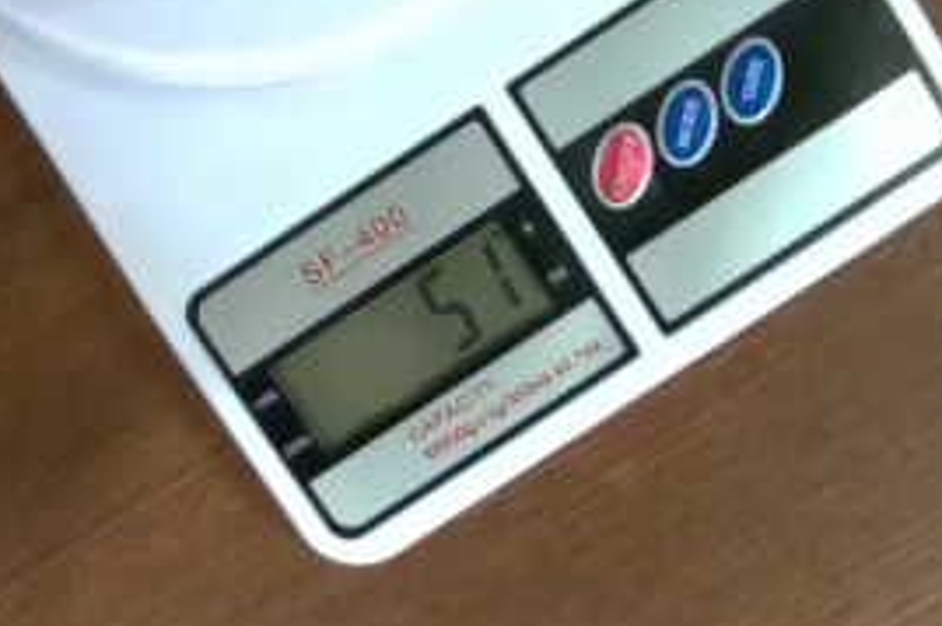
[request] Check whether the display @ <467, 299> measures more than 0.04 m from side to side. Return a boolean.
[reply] False
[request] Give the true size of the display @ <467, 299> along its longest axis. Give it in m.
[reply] 0.051
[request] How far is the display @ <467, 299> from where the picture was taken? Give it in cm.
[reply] 21.4
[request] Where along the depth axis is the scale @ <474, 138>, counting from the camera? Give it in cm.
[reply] 21.1
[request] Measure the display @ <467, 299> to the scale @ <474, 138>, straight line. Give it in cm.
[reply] 3.0
